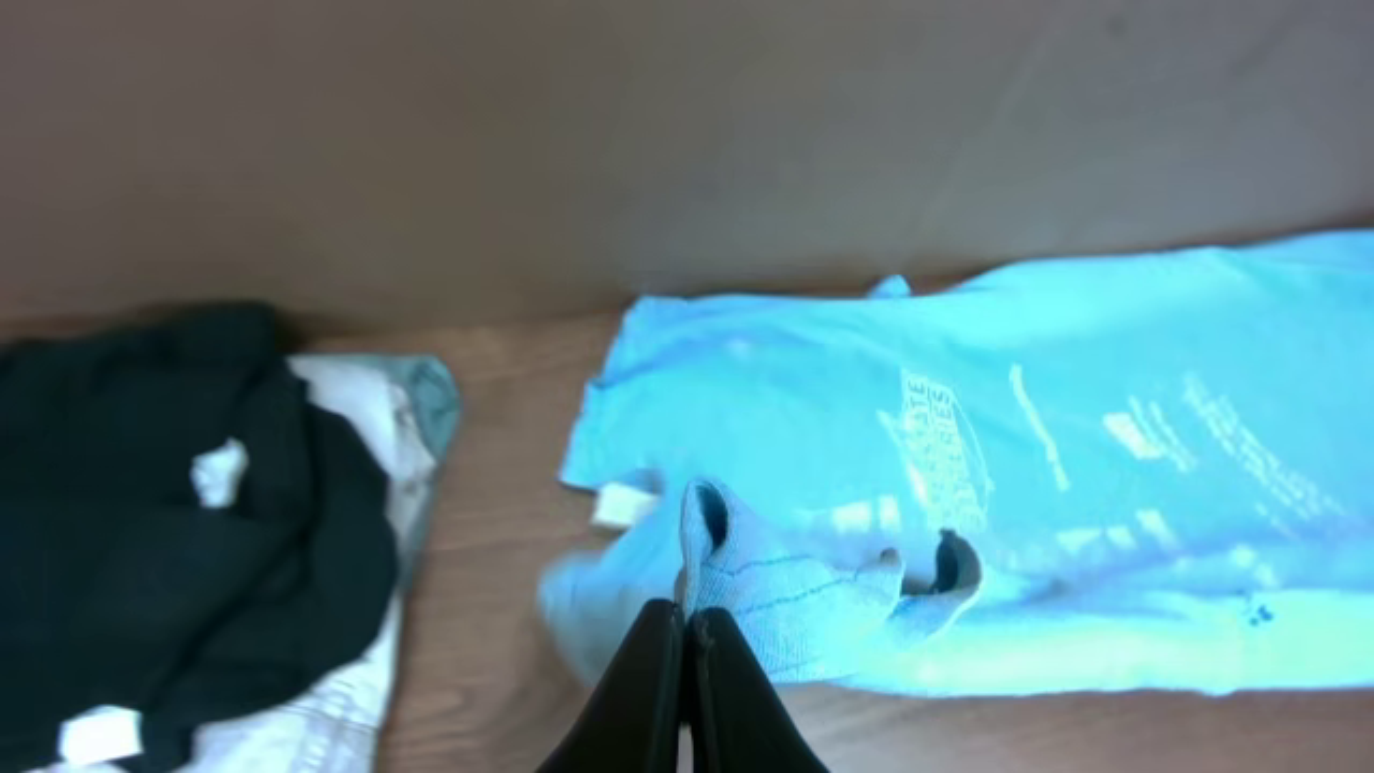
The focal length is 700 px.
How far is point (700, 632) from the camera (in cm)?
8.2
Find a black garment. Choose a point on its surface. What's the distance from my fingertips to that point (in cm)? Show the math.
Where the fingertips would meet: pixel (682, 634), depth ≈ 9.5 cm
Black garment: pixel (183, 608), depth ≈ 32.5 cm
Ahead = object depth − fingertip depth = 32.5 − 9.5 = 23.0 cm
Right of the fingertips ≈ -23.7 cm
Down from the fingertips ≈ 7.0 cm
Distance = √(ahead² + right² + down²) = √(23.0² + (-23.7)² + 7.0²) = 33.8 cm
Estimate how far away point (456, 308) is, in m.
0.485
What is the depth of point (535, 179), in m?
0.360
